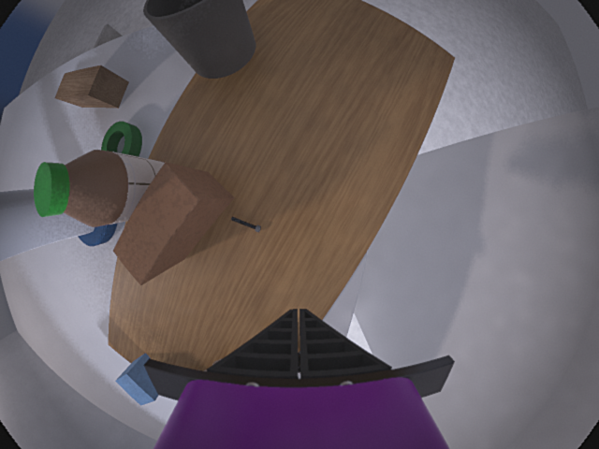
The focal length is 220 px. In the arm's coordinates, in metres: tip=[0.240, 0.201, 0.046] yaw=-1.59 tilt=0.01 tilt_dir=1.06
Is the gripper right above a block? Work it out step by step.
Block: at (138, 382)
Spot straight below the gripper: (298, 276)
Error right in the picture ≈ -0.207 m
Error up in the picture ≈ -0.146 m
Picture right, in the arm's axes = (cos(yaw), sin(yaw)) = (cos(-1.59), sin(-1.59)) = (-0.019, -1.000)
Picture up, in the arm's axes = (-sin(yaw), cos(yaw)) = (1.000, -0.019)
Move = error right · picture right + error up · picture up = -0.207 · (-0.019, -1.000) + (-0.146) · (1.000, -0.019) = (-0.142, 0.210) m
New position = tip + move = (0.240, 0.201) + (-0.142, 0.210) = (0.098, 0.411) m
Length of the move = √((-0.142)² + 0.210²) = 0.254 m
Lined up (within 0.02 m)? 0.254 ≥ 0.02, so no
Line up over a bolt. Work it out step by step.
Bolt: at (248, 224)
Spot straight below the gripper: (298, 276)
Error right in the picture ≈ -0.045 m
Error up in the picture ≈ 0.050 m
Picture right, in the arm's axes = (cos(yaw), sin(yaw)) = (cos(-1.59), sin(-1.59)) = (-0.019, -1.000)
Picture up, in the arm's axes = (-sin(yaw), cos(yaw)) = (1.000, -0.019)
Move = error right · picture right + error up · picture up = -0.045 · (-0.019, -1.000) + 0.050 · (1.000, -0.019) = (0.051, 0.044) m
New position = tip + move = (0.240, 0.201) + (0.051, 0.044) = (0.291, 0.245) m
Length of the move = √(0.051² + 0.044²) = 0.067 m
Lined up before moving (within 0.02 m)? 0.067 ≥ 0.02, so no
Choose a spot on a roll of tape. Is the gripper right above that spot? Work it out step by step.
Roll of tape: at (116, 137)
Spot straight below the gripper: (298, 276)
Error right in the picture ≈ -0.209 m
Error up in the picture ≈ 0.153 m
Picture right, in the arm's axes = (cos(yaw), sin(yaw)) = (cos(-1.59), sin(-1.59)) = (-0.019, -1.000)
Picture up, in the arm's axes = (-sin(yaw), cos(yaw)) = (1.000, -0.019)
Move = error right · picture right + error up · picture up = -0.209 · (-0.019, -1.000) + 0.153 · (1.000, -0.019) = (0.157, 0.206) m
New position = tip + move = (0.240, 0.201) + (0.157, 0.206) = (0.397, 0.407) m
Length of the move = √(0.157² + 0.206²) = 0.259 m
Lined up (within 0.02 m)? 0.259 ≥ 0.02, so no
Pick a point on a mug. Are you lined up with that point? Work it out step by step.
Mug: at (205, 33)
Spot straight below the gripper: (298, 276)
Error right in the picture ≈ -0.068 m
Error up in the picture ≈ 0.202 m
Picture right, in the arm's axes = (cos(yaw), sin(yaw)) = (cos(-1.59), sin(-1.59)) = (-0.019, -1.000)
Picture up, in the arm's axes = (-sin(yaw), cos(yaw)) = (1.000, -0.019)
Move = error right · picture right + error up · picture up = -0.068 · (-0.019, -1.000) + 0.202 · (1.000, -0.019) = (0.203, 0.064) m
New position = tip + move = (0.240, 0.201) + (0.203, 0.064) = (0.443, 0.265) m
Length of the move = √(0.203² + 0.064²) = 0.213 m
Lined up (within 0.02 m)? 0.213 ≥ 0.02, so no
